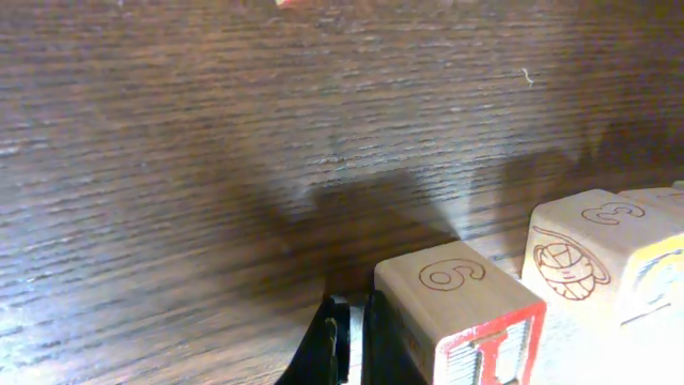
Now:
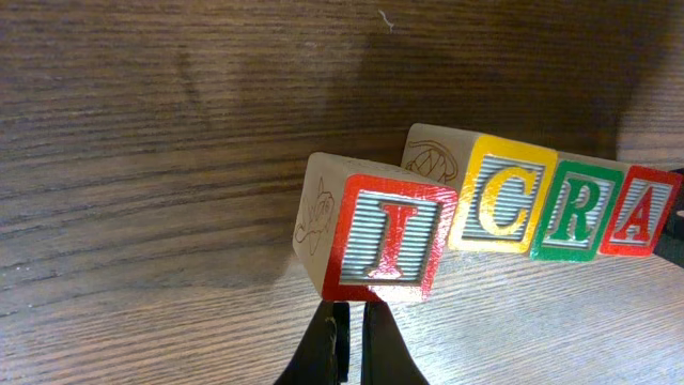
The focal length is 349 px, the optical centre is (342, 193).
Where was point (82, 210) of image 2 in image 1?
[236, 291]
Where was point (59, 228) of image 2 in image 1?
[215, 309]
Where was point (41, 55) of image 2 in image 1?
[207, 150]
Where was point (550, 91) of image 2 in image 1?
[668, 128]
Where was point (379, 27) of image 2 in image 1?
[520, 84]
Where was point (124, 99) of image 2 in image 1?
[280, 184]
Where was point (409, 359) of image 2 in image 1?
on the gripper
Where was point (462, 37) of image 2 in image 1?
[594, 85]
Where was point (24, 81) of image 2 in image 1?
[191, 178]
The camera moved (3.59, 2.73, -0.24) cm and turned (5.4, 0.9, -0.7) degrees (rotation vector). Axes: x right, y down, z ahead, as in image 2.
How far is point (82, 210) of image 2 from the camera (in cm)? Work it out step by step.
Same point in image 1: (236, 291)
Lens distortion: small
With the camera's turn undone = (236, 291) rotated by (-5.4, -0.9, 0.7) degrees = (225, 327)
Shift in x = 225 − 82 = 143 px
Pixels from centre = 225 − 342 = -117 px
Depth = (focal length × move right − pixels from centre × move ahead) ÷ shift = (349 × 3.59 − (-117) × (-0.24)) ÷ 143 = (1252.91 − 28.08) ÷ 143 = 1224.83 ÷ 143 = 8.6 cm
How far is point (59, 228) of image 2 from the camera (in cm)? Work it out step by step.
Same point in image 1: (215, 309)
Lens distortion: small
With the camera's turn undone = (215, 309) rotated by (-5.4, -0.9, 0.7) degrees = (202, 346)
Shift in x = 202 − 59 = 143 px
Pixels from centre = 202 − 342 = -140 px
Depth = (focal length × move right − pixels from centre × move ahead) ÷ shift = (349 × 3.59 − (-140) × (-0.24)) ÷ 143 = (1252.91 − 33.6) ÷ 143 = 1219.31 ÷ 143 = 8.5 cm
